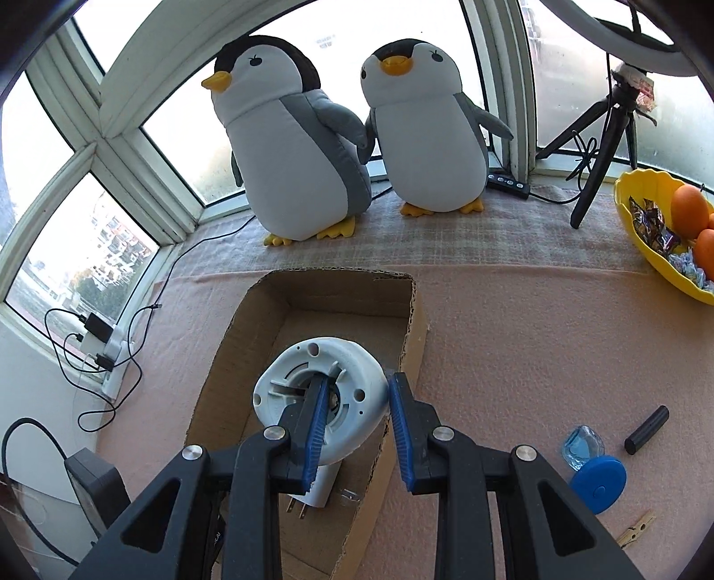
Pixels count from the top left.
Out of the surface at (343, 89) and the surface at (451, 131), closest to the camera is the surface at (451, 131).
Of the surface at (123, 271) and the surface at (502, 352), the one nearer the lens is the surface at (502, 352).
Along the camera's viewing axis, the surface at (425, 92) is 19.7 centimeters out.
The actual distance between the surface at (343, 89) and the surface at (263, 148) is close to 14.8 centimeters.
